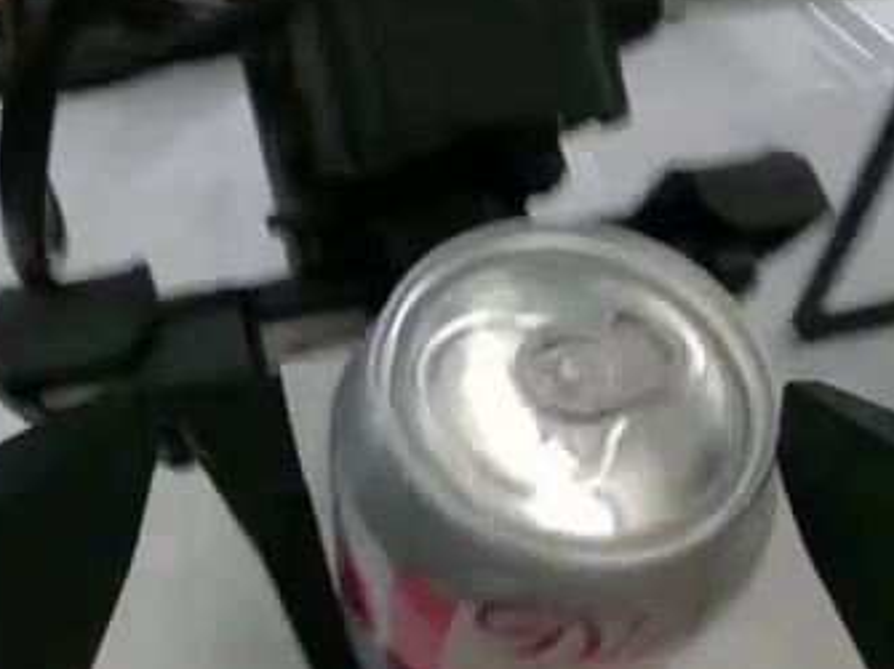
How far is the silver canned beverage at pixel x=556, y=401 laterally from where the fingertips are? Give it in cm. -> Roughly 1.1 centimeters to the right for the silver canned beverage at pixel x=556, y=401.
